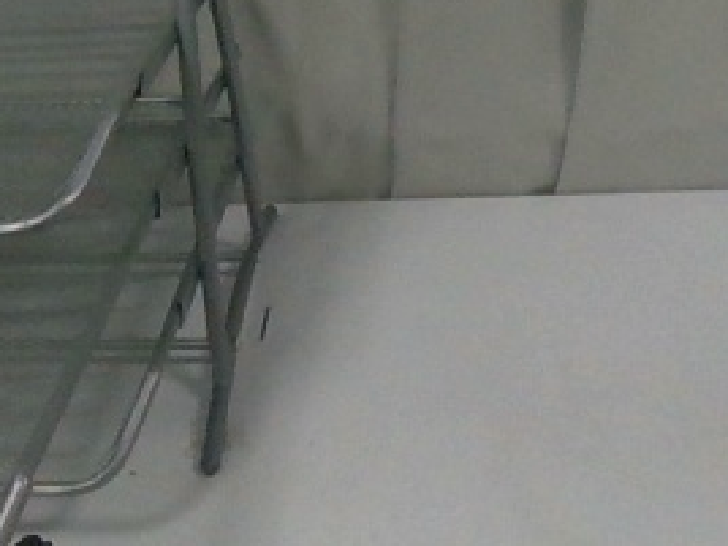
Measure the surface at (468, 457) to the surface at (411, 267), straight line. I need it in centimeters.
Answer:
19.0 centimeters
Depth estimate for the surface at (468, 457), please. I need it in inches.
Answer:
20.9 inches
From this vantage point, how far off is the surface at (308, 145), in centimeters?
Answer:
75.4 centimeters
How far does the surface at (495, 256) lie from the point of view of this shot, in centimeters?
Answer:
70.7 centimeters
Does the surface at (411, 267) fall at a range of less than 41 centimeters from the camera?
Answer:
no
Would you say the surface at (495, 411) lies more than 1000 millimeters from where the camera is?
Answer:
no
